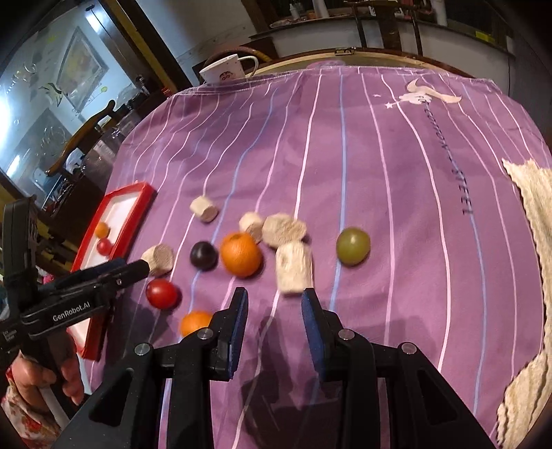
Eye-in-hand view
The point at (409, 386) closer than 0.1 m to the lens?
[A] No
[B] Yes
[B] Yes
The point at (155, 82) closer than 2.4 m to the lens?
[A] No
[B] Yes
[B] Yes
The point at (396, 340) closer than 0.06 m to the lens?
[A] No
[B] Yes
[A] No
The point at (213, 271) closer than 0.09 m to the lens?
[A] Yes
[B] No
[B] No
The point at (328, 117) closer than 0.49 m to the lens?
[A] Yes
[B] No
[A] Yes
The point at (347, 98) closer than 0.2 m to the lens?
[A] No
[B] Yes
[A] No
